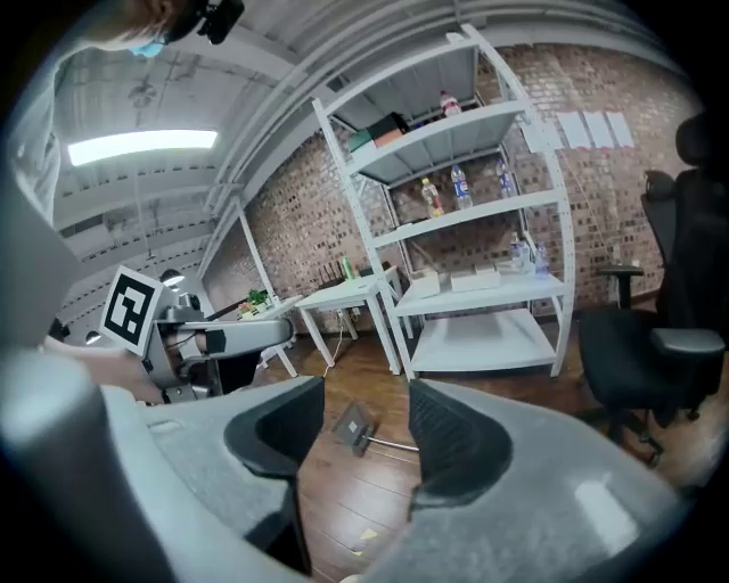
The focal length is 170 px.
In this image, the depth of the dustpan at pixel (353,426) is roughly 34.4 in.
Between the point at (482,249) and the point at (319,270), the one closer to the camera is the point at (482,249).
Relative to the camera, the point at (278,180) sits at a depth of 72.0 in.
The depth of the point at (375,438) is 32.6 in.
Of the two, the point at (350,216) and the point at (464,163), the farther is the point at (350,216).
The depth at the point at (408,167) is 40.4 in.
